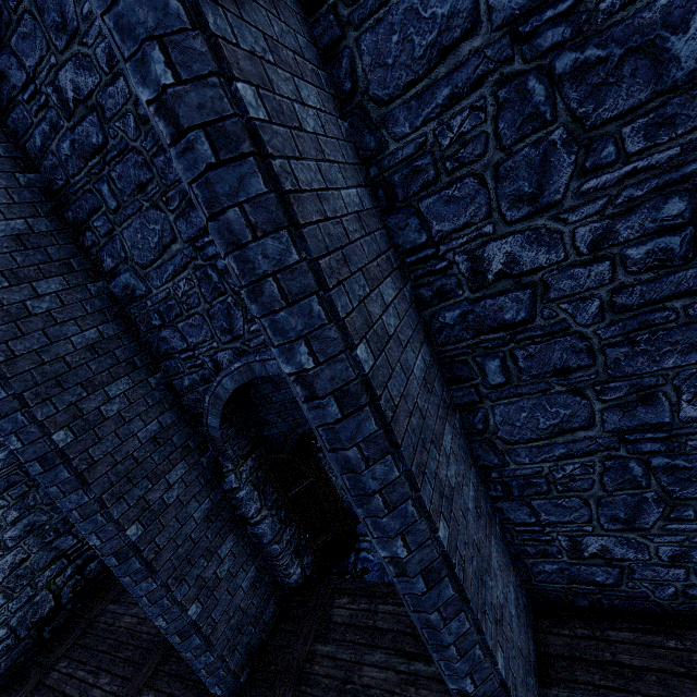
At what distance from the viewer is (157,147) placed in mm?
3789

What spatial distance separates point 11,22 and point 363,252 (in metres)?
4.86

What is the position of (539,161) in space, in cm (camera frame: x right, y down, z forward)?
(147, -144, 268)

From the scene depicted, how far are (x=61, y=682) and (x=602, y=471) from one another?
1010cm

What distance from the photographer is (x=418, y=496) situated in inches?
95.0

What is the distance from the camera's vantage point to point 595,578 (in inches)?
162

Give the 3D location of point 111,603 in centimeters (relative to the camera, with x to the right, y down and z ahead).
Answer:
(-554, 598, 816)

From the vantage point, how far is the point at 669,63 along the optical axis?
7.36 feet

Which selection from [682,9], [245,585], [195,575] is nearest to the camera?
[682,9]

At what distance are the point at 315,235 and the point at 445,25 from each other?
6.57ft

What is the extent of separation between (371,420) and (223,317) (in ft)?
9.84

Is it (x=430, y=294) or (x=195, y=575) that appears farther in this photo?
(x=195, y=575)

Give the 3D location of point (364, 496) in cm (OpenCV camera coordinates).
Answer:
(10, 96, 227)

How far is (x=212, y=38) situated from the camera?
166 centimetres

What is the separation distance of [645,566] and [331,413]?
14.1ft

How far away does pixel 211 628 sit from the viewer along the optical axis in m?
5.04

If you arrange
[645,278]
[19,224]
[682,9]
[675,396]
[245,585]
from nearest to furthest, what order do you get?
[682,9] → [645,278] → [675,396] → [19,224] → [245,585]

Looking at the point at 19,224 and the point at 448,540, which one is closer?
the point at 448,540

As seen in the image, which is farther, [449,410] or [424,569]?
[449,410]

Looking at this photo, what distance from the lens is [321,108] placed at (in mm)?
2590

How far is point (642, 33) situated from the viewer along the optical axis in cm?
223

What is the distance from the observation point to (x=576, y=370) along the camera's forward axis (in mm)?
3225

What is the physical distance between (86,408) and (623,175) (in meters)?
5.96
